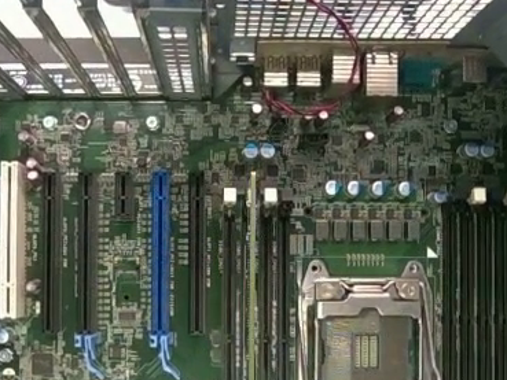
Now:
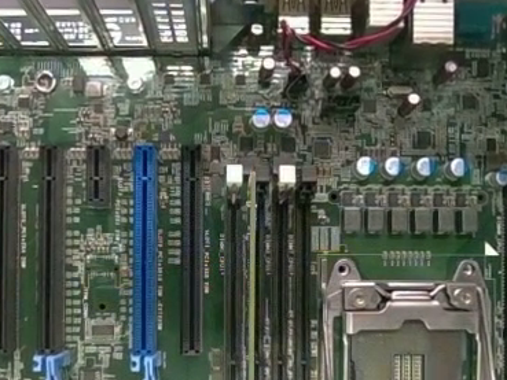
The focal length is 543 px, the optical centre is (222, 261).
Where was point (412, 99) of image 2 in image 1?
[368, 135]
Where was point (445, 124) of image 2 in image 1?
[396, 154]
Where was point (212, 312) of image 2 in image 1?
[212, 301]
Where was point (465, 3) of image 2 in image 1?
[408, 62]
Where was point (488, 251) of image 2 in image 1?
[429, 254]
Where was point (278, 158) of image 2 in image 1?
[264, 181]
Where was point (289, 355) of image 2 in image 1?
[272, 336]
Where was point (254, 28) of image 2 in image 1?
[245, 80]
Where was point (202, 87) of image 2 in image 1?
[205, 125]
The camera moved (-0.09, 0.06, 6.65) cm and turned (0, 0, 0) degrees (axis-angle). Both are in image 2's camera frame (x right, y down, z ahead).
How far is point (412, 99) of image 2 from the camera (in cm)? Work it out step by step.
In image 1: (368, 135)
Lens distortion: small
With the camera's turn undone = (368, 135) rotated by (0, 0, 0) degrees = (368, 135)
Parallax in x = 368 − 412 = -44 px
Pixels from centre = 368 − 222 = 146 px
Depth = (focal length × move right − pixels from centre × move ahead) / parallax = (543 × (-0.09) − 146 × 6.65) / (-44) = (-48.87 − 970.9) / (-44) = -1019.77 / (-44) = 23.2 cm
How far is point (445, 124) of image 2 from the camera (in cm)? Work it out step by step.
In image 1: (396, 154)
Lens distortion: small
With the camera's turn undone = (396, 154) rotated by (0, 0, 0) degrees = (396, 154)
Parallax in x = 396 − 445 = -49 px
Pixels from centre = 396 − 222 = 174 px
Depth = (focal length × move right − pixels from centre × move ahead) / parallax = (543 × (-0.09) − 174 × 6.65) / (-49) = (-48.87 − 1157.1) / (-49) = -1205.97 / (-49) = 24.6 cm
